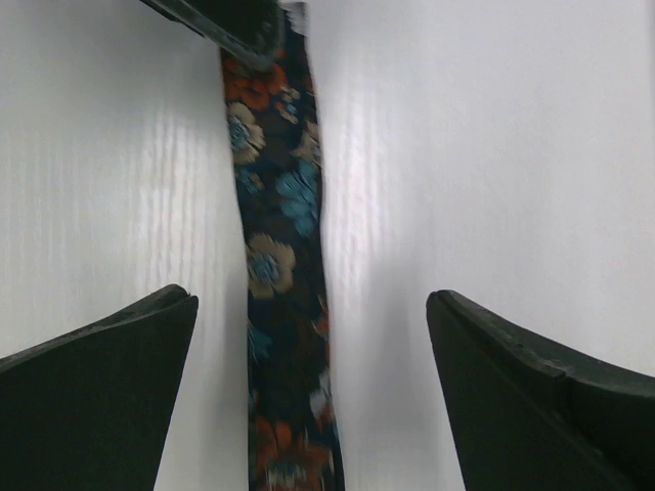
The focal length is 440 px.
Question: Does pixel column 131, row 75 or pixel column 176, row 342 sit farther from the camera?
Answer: pixel column 131, row 75

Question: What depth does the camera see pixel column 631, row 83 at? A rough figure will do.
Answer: 201 mm

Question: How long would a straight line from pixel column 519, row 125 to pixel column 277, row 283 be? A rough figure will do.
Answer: 128 mm

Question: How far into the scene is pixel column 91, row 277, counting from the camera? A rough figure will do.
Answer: 188 mm

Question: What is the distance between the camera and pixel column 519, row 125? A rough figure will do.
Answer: 199 mm

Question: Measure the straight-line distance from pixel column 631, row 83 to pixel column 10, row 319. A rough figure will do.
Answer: 296 mm

